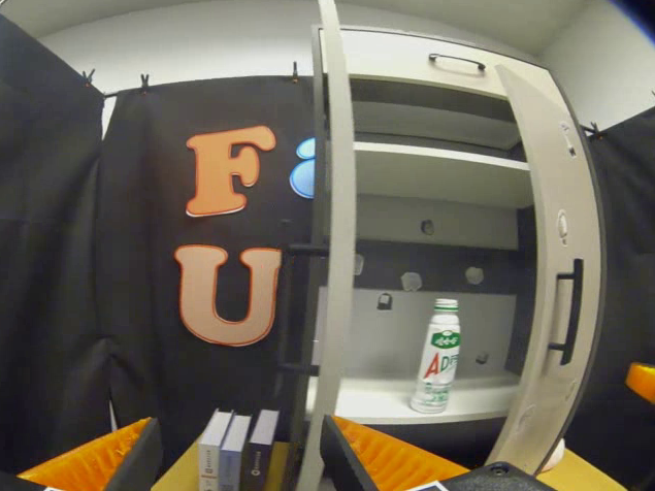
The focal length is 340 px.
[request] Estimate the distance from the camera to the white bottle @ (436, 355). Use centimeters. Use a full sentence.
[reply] The camera sees the white bottle @ (436, 355) at a depth of 44.9 cm.
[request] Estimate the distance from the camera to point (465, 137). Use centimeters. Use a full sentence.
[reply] The camera sees point (465, 137) at a depth of 71.6 cm.
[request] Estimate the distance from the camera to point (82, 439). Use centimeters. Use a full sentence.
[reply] The camera sees point (82, 439) at a depth of 54.8 cm.
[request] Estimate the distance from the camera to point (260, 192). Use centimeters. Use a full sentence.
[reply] The camera sees point (260, 192) at a depth of 86.9 cm.
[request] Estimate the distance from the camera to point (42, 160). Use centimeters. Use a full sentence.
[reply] The camera sees point (42, 160) at a depth of 59.0 cm.
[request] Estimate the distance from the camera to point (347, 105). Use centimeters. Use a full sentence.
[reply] The camera sees point (347, 105) at a depth of 21.7 cm.
